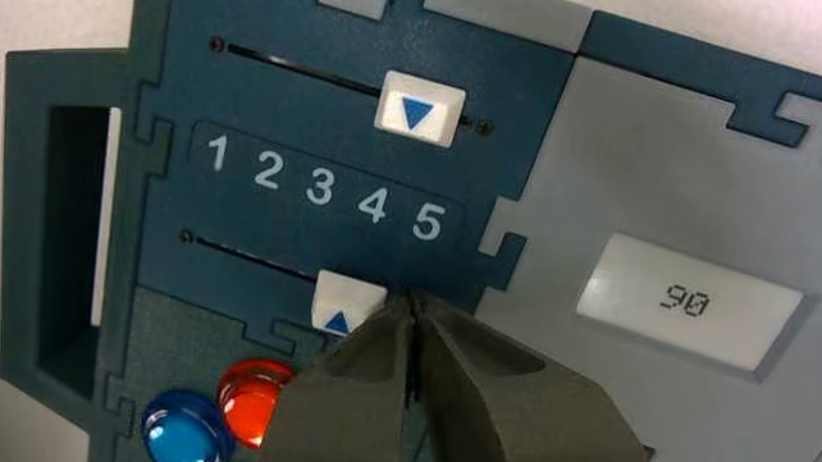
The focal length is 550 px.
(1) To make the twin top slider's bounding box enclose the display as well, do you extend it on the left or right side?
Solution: right
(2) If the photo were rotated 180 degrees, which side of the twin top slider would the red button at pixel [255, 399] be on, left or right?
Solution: right
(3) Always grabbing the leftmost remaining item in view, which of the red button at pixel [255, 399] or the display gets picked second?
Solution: the display
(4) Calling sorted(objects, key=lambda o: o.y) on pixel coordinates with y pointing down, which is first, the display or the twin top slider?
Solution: the twin top slider
